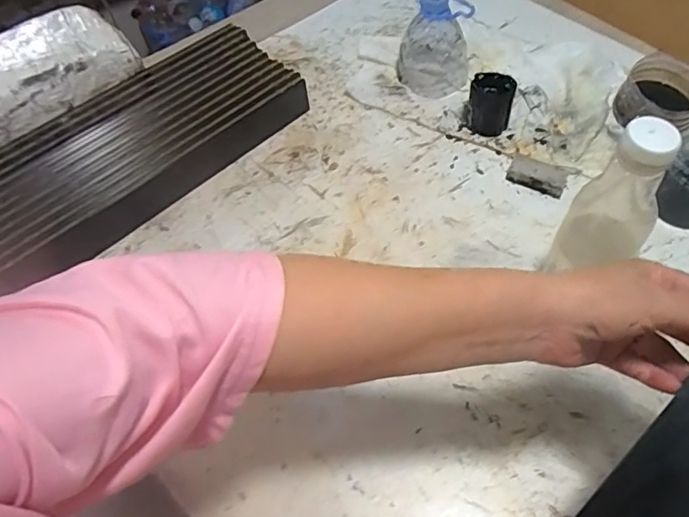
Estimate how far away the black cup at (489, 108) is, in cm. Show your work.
Edge pixels: (492, 72), (492, 137)
Physical span ≈ 8.5 cm
Span in pixels = 137 − 72 = 65 px
Focal length ≈ 530 px
Distance from the camera = focal length × physical span / span in pixels = 530 × 8.5 / 65 = 69.3 cm
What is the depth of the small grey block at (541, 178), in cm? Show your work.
Edge pixels: (509, 165), (566, 186)
Physical span ≈ 7.4 cm
Span in pixels = √((566 − 509)² + (186 − 165)²) = 61 px
Distance from the camera = focal length × physical span / span in pixels = 530 × 7.4 / 61 = 64.3 cm
